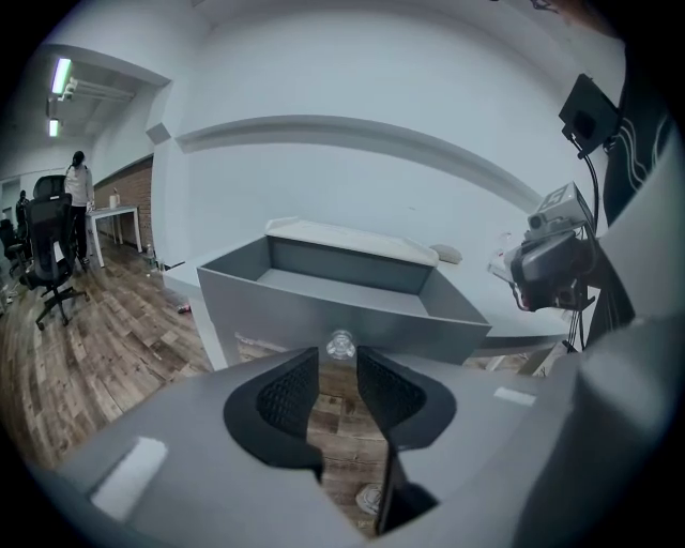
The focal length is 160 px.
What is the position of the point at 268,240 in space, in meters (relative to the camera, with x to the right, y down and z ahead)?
(-0.109, -0.048, 0.222)

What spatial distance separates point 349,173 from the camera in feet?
3.342

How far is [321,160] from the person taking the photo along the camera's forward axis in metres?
0.999

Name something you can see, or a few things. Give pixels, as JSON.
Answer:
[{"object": "person", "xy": [77, 183]}]

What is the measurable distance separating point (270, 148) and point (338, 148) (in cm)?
53.2

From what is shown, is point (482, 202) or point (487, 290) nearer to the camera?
point (482, 202)

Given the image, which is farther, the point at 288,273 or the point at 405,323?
the point at 288,273

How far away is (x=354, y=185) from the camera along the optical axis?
1.046m

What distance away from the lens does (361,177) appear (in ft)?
3.345

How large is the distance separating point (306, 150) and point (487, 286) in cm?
189.1

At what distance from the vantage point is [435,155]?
0.889 m

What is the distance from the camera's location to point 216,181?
1.110m

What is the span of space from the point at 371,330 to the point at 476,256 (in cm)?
149.8

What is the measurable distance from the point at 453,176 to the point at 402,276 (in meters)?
1.221

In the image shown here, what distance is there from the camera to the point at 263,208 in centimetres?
117.0

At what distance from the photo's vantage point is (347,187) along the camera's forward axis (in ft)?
3.470

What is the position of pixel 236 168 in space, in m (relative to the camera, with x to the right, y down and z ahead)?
(-0.887, -0.873, 1.063)

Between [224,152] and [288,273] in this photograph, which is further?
[224,152]
